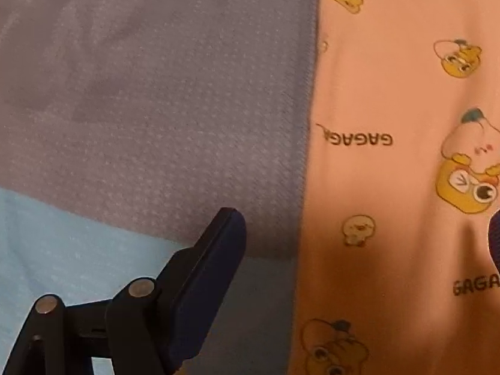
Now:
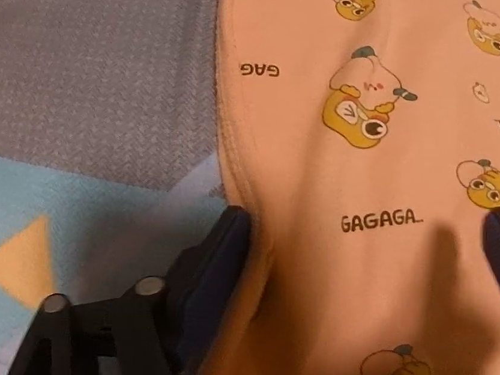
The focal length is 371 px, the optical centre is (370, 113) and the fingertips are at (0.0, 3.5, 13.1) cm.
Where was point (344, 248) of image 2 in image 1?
[453, 310]
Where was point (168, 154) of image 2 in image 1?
[288, 226]
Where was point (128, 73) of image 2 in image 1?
[242, 146]
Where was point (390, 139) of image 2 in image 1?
out of view
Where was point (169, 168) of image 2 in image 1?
[289, 240]
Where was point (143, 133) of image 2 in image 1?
[262, 207]
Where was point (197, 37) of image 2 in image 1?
[308, 107]
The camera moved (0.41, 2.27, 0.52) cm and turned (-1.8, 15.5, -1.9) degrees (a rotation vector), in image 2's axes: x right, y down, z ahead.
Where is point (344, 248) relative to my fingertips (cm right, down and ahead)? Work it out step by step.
In image 1: (453, 310)
Lens distortion: too large to triangulate
Depth by eye ≈ 12.0 cm
Right of the camera ≈ -0.9 cm
Down from the camera ≈ 4.6 cm
From the fingertips = (right, down, depth) - fingertips = (-0.9, 4.6, 12.0) - (0.0, 3.5, 13.1) = (-0.9, 1.1, -1.1) cm
Between the fingers? yes
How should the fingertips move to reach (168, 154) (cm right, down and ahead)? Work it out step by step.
In image 1: (288, 226)
Lens distortion: noticeable, but triangulation still works here
Without the rotation = (288, 226) rotated by (1.8, -15.5, 1.9) degrees = (170, 220)
Disparity in y = 220 - 154 = 66 px
Pixels from centre = 220 - 113 = 107 px
Depth = (focal length × move down - pixels from centre × move ahead) / disparity = (371 × 2.27 - 107 × 0.52) / 66 = (842.17 - 55.64) / 66 = 786.53 / 66 = 11.9 cm
Right of the camera ≈ -7.3 cm
Down from the camera ≈ 1.5 cm
From the fingertips = (right, down, depth) - fingertips = (-7.3, 1.5, 11.9) - (0.0, 3.5, 13.1) = (-7.3, -2.0, -1.2) cm
Between the fingers? no
